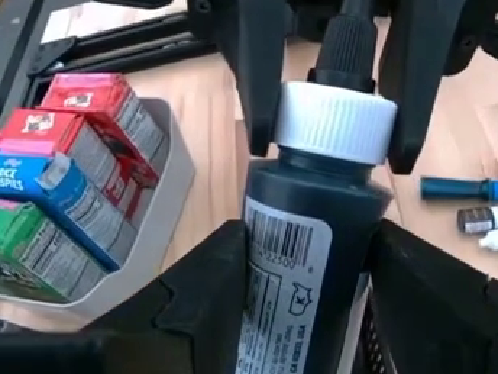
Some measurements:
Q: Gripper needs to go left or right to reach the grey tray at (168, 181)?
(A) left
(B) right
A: A
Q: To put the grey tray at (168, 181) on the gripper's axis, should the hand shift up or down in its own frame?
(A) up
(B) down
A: B
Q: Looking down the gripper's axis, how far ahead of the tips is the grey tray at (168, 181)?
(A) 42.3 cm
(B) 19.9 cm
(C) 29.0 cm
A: C
